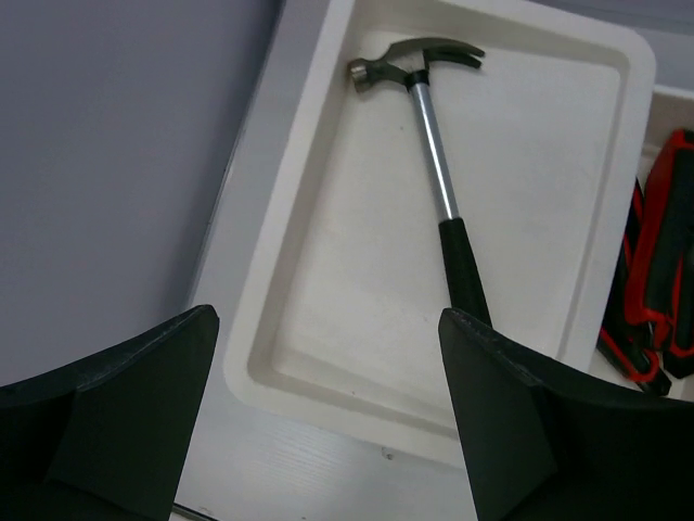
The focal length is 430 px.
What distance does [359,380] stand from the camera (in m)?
0.261

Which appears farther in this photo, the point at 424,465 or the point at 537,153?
the point at 424,465

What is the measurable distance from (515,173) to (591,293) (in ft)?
0.273

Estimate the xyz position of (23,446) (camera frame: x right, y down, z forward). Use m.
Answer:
(-0.046, 0.026, 0.061)

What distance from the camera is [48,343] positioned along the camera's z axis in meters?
0.376

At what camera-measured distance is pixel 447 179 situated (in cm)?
25.6

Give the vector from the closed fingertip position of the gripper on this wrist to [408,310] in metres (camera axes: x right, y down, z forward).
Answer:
(0.046, 0.010, 0.111)

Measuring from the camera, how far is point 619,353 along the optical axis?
30.0 centimetres

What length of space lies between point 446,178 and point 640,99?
0.121 meters

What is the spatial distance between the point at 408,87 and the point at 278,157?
1.022 ft

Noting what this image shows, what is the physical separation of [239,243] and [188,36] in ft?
0.780

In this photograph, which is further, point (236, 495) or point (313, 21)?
point (313, 21)

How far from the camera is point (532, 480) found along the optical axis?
0.079 metres

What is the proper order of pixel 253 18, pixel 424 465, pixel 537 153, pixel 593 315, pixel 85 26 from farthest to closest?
pixel 253 18
pixel 424 465
pixel 85 26
pixel 537 153
pixel 593 315

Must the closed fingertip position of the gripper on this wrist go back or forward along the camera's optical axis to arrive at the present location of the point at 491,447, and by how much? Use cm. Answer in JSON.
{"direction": "back", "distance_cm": 4.9}

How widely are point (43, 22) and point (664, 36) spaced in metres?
0.629

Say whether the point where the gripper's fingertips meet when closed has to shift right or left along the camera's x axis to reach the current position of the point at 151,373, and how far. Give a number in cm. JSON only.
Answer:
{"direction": "left", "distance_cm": 4.0}

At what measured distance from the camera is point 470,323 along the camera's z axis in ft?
0.403

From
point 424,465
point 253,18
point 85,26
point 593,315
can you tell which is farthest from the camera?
point 253,18

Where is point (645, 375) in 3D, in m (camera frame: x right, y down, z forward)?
(0.213, 0.076, 0.294)

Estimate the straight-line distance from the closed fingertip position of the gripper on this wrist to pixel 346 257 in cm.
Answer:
12.2

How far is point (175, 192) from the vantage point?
0.492 meters

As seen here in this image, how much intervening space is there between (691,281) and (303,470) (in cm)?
42.2

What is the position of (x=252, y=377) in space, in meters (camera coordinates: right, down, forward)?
(-0.050, 0.061, 0.236)

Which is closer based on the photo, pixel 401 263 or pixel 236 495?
pixel 401 263

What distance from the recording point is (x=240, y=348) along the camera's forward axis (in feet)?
0.772

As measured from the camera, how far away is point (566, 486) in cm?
6.8
